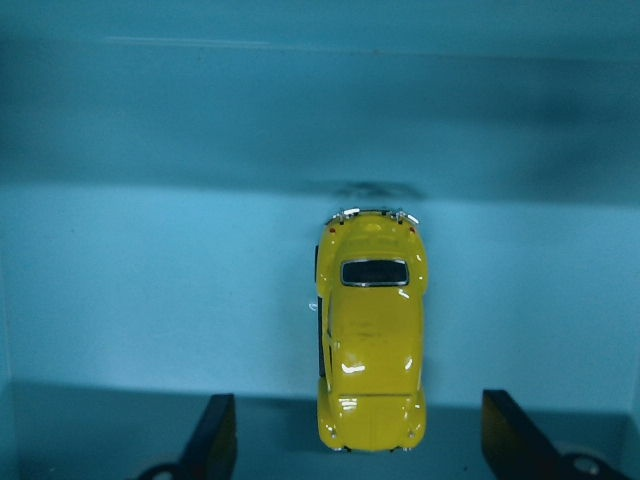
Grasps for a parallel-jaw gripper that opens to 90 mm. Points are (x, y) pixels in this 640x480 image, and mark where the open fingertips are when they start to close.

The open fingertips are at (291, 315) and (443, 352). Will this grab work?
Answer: Yes

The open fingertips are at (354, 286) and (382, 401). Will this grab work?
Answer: No

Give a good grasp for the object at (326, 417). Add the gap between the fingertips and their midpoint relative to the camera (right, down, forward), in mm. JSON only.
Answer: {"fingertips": [[295, 319], [439, 316]], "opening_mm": 65, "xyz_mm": [21, 35, 211]}

